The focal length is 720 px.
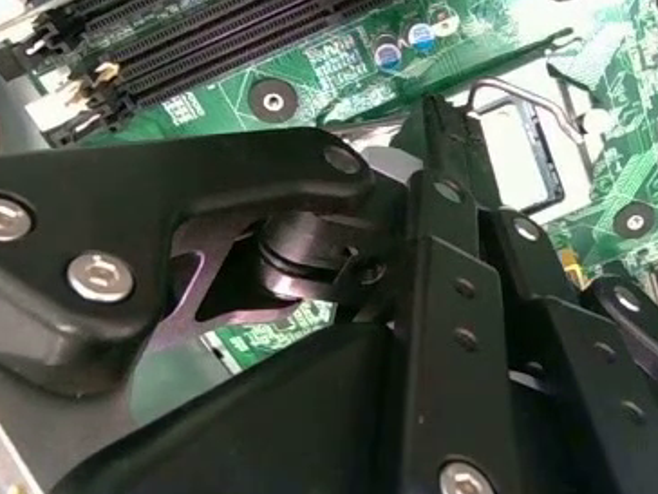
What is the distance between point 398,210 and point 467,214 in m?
0.012

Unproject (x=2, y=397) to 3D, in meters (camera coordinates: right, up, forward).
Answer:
(-0.032, -0.015, 0.075)

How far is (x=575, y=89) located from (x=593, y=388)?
0.106 metres

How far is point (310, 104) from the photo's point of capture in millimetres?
177

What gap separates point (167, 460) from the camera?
6.5cm

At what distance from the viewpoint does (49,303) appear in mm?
72

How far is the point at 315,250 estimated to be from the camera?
0.115 meters

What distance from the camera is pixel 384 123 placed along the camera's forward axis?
0.176m

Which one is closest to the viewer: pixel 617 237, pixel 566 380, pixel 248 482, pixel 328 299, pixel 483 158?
pixel 248 482

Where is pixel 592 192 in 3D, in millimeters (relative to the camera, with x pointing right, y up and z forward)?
(72, 15, 192)

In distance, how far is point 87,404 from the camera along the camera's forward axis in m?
0.078

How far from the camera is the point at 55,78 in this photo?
159 millimetres

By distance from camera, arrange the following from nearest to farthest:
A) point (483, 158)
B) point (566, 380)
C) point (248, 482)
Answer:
point (248, 482), point (566, 380), point (483, 158)

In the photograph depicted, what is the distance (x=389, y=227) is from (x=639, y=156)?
0.333 feet

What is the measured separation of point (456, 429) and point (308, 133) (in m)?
0.062

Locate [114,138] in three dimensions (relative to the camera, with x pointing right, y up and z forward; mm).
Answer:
(-53, 27, 181)

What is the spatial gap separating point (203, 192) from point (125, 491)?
0.044 metres

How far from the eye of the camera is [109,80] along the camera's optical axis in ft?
0.541

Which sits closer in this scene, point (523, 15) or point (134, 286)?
point (134, 286)

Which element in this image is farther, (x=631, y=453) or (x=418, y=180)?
(x=418, y=180)

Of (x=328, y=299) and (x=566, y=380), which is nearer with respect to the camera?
(x=566, y=380)

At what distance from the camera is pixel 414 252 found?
101 mm
